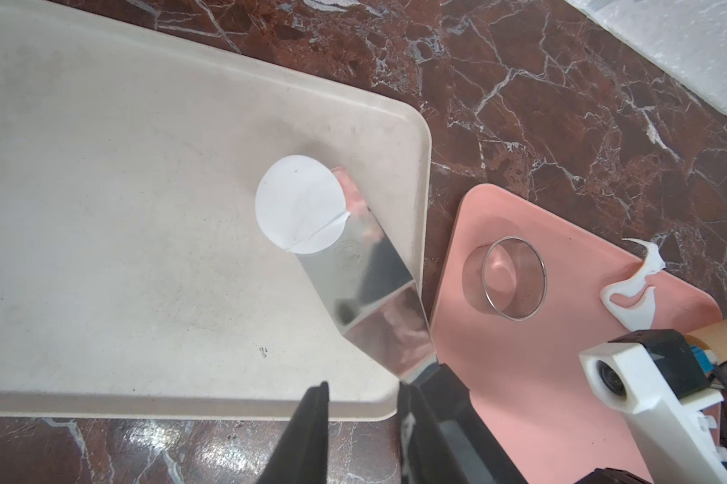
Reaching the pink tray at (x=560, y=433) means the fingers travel 19.9 centimetres to the right, 22.2 centimetres down and 12.4 centimetres forward.
